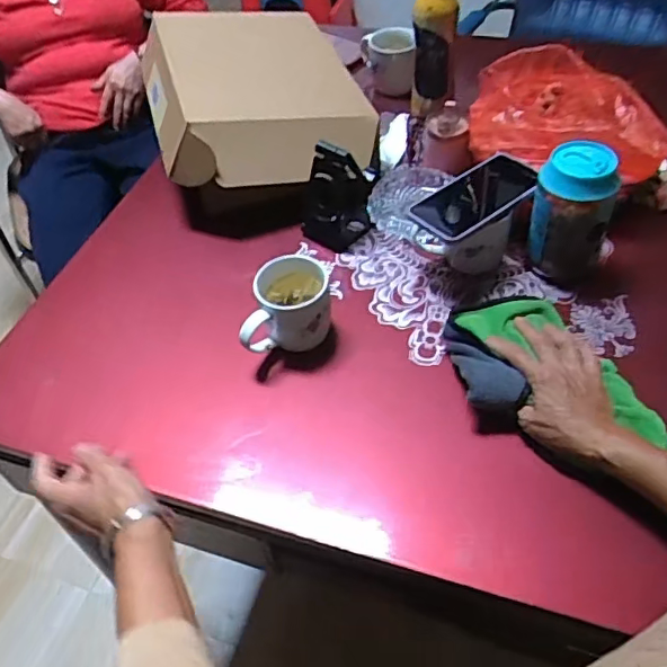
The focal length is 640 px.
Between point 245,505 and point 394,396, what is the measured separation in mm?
191

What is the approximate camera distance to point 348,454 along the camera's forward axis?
64.0 cm

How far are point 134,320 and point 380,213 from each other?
340mm

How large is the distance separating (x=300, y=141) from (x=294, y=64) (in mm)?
336

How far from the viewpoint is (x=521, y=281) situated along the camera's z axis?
76.0 centimetres

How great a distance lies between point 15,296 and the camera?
6.645ft

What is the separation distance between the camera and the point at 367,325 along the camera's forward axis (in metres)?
0.734

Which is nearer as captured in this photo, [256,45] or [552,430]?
[552,430]

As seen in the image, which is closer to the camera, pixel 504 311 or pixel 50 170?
pixel 504 311

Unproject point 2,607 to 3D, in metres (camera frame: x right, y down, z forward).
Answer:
(-0.693, 0.575, 1.342)

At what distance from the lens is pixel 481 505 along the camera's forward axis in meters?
0.588

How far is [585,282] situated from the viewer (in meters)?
0.746

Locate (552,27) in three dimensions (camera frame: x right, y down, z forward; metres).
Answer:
(0.490, -0.684, 1.433)

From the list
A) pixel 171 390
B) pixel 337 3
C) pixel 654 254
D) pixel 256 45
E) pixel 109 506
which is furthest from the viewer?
pixel 337 3

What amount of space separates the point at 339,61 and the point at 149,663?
978 mm

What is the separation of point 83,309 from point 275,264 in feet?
0.779

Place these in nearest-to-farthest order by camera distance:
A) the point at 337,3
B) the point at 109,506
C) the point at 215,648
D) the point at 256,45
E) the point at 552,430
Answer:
the point at 109,506
the point at 552,430
the point at 256,45
the point at 215,648
the point at 337,3

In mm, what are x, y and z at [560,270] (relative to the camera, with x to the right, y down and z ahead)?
(264, -73, 744)

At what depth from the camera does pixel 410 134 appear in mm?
969

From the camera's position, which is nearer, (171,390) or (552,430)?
(552,430)

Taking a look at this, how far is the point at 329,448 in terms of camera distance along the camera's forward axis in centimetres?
64.5

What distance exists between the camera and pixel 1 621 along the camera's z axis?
4.354 ft

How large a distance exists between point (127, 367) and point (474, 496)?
1.271ft
